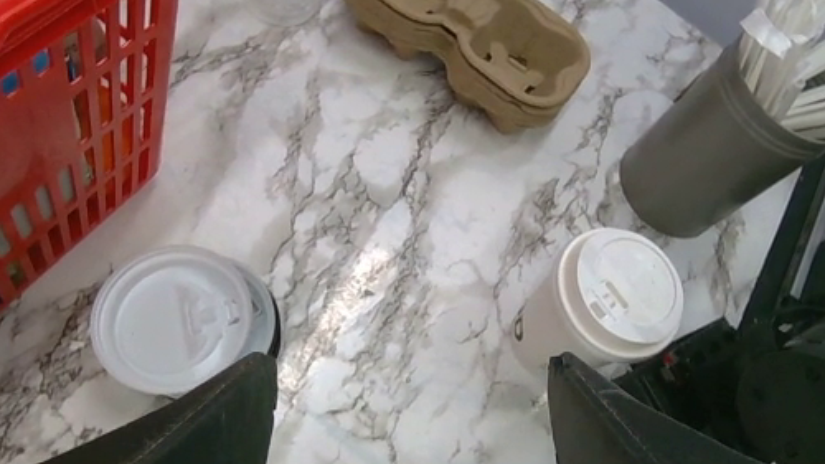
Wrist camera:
> Would the right arm have the shorter reach to the lid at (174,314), if arms stood at the photo's left and right edges?
no
> Nudging the lid sideways with fingers on its right side in the camera's view: toward the gripper or away from the gripper?
away from the gripper
